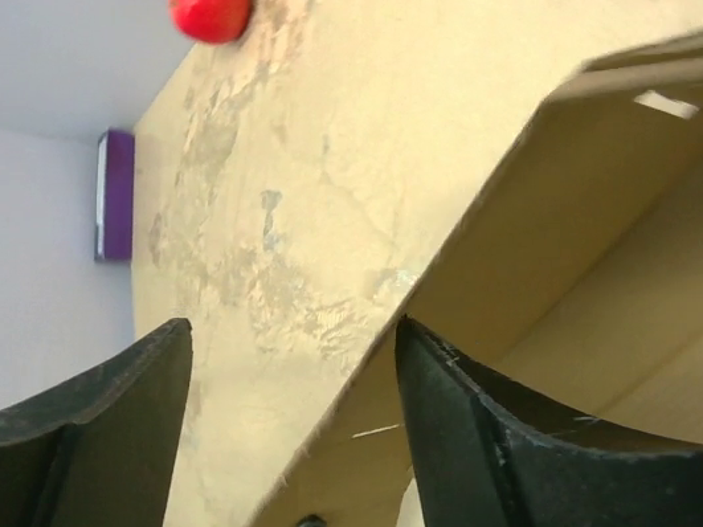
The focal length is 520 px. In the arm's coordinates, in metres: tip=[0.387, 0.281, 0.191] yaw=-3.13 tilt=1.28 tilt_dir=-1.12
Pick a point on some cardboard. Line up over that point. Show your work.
Cardboard: at (568, 280)
Spot straight below the gripper: (574, 342)
Error right in the image ≈ 0.009 m
Error up in the image ≈ 0.026 m
Image right, in the arm's axes = (cos(yaw), sin(yaw)) = (cos(-3.13), sin(-3.13)) = (-1.000, -0.012)
Image up, in the arm's axes = (-sin(yaw), cos(yaw)) = (0.012, -1.000)
Move = error right × image right + error up × image up = 0.009 × (-1.000, -0.012) + 0.026 × (0.012, -1.000) = (-0.009, -0.026) m
Goal = tip + move = (0.387, 0.281) + (-0.009, -0.026) = (0.378, 0.255) m
Length of the move = √((-0.009)² + (-0.026)²) = 0.028 m
Lined up already (within 0.02 m)? 0.028 ≥ 0.02, so no
